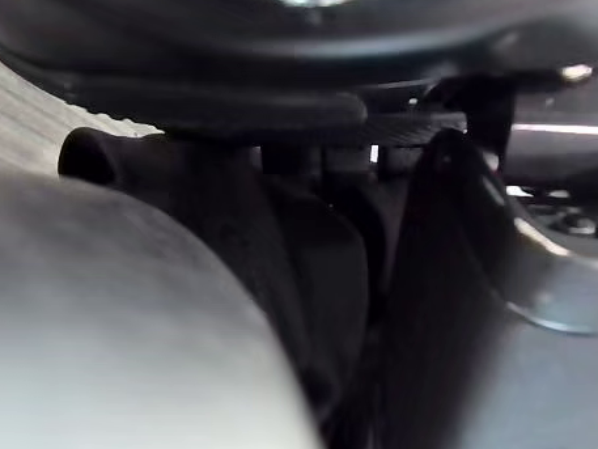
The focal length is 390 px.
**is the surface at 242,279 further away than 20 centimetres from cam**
no

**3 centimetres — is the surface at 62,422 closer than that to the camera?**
no

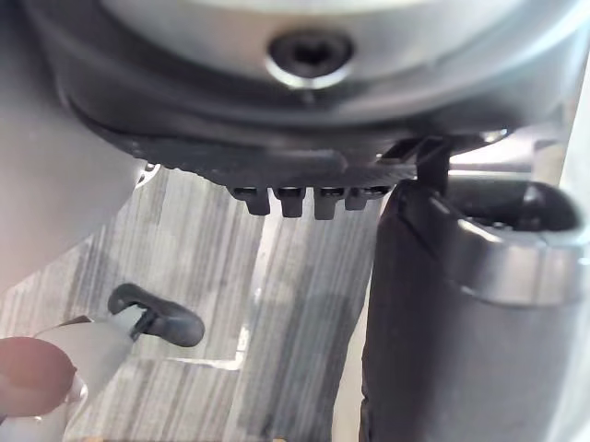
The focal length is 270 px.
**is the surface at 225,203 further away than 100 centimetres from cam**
no

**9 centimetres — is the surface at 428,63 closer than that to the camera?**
yes

